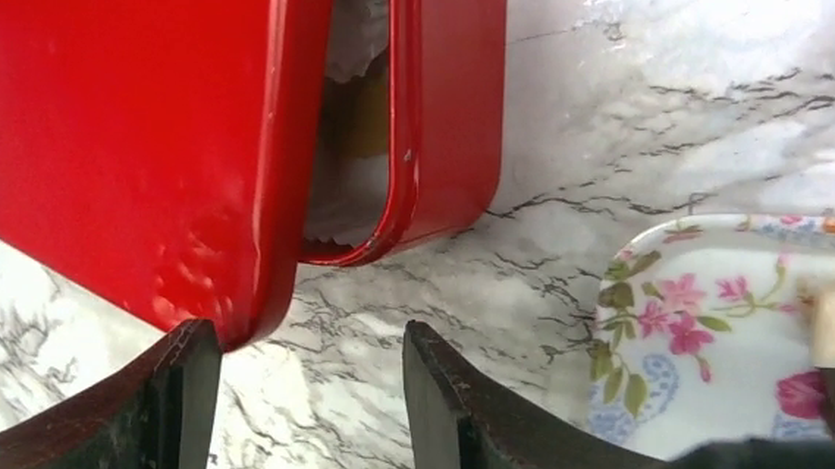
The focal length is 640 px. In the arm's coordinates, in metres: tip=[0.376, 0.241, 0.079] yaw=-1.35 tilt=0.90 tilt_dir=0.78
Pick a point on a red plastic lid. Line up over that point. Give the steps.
Red plastic lid: at (118, 18)
Going straight down, the gripper lands at: (426, 288)
Gap right in the picture: about -0.049 m
Gap up in the picture: about 0.075 m
Picture right, in the arm's axes = (cos(yaw), sin(yaw)) = (cos(-1.35), sin(-1.35)) = (0.219, -0.976)
Picture up, in the arm's axes = (-sin(yaw), cos(yaw)) = (0.976, 0.219)
Move = gap right * picture right + gap up * picture up = -0.049 * (0.219, -0.976) + 0.075 * (0.976, 0.219) = (0.062, 0.064) m
New position = tip + move = (0.376, 0.241) + (0.062, 0.064) = (0.438, 0.305) m
Distance to move = sqrt(0.062^2 + 0.064^2) = 0.089 m
Already lined up (within 0.02 m)? 0.089 >= 0.02, so no
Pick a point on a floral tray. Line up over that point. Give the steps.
Floral tray: at (705, 377)
Going straight down, the gripper lands at: (426, 288)
Gap right in the picture: about 0.078 m
Gap up in the picture: about -0.014 m
Picture right, in the arm's axes = (cos(yaw), sin(yaw)) = (cos(-1.35), sin(-1.35)) = (0.219, -0.976)
Picture up, in the arm's axes = (-sin(yaw), cos(yaw)) = (0.976, 0.219)
Move = gap right * picture right + gap up * picture up = 0.078 * (0.219, -0.976) + (-0.014) * (0.976, 0.219) = (0.003, -0.079) m
New position = tip + move = (0.376, 0.241) + (0.003, -0.079) = (0.379, 0.162) m
Distance to move = sqrt(0.003^2 + (-0.079)^2) = 0.079 m
Already lined up (within 0.02 m)? 0.079 >= 0.02, so no
